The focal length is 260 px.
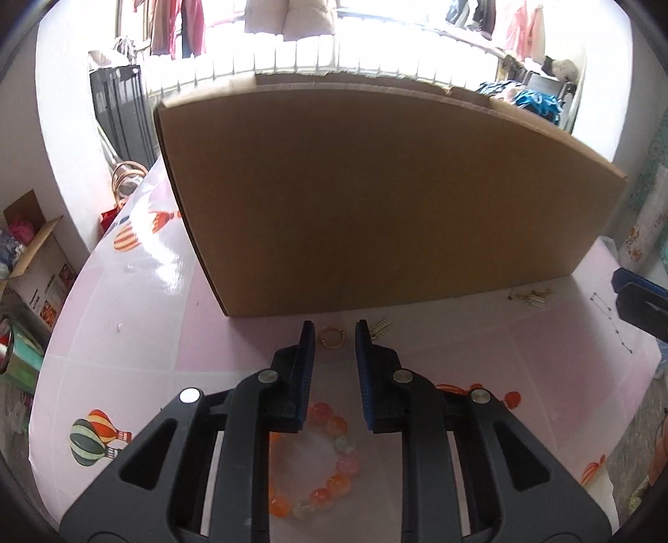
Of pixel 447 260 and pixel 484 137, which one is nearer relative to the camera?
pixel 484 137

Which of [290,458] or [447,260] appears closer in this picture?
[290,458]

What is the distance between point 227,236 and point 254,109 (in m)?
0.051

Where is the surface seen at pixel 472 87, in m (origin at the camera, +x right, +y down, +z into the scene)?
(1.126, -1.484, 1.504)

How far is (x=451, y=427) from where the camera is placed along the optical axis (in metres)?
0.064

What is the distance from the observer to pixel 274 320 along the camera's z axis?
0.138 metres

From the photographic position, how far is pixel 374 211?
93 mm

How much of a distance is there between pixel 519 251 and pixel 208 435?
0.175 meters

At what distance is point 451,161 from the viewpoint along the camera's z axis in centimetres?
7.9

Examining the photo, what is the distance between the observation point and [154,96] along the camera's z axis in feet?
4.124

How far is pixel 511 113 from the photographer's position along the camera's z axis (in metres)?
0.210

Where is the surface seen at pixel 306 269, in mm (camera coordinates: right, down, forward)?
(-13, 1, 113)

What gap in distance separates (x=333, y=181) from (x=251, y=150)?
0.029 m

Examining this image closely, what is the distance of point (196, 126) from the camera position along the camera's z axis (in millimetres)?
61

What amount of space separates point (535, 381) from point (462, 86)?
226.3 centimetres

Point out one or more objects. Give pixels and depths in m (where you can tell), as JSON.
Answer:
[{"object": "orange bead bracelet", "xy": [321, 459]}, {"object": "small silver clip", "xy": [382, 325], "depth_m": 0.138}, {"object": "cardboard box", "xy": [375, 201], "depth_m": 0.090}, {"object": "small gold ring", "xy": [332, 336]}]

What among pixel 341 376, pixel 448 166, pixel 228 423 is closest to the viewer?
pixel 228 423

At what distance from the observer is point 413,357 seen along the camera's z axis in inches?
4.90
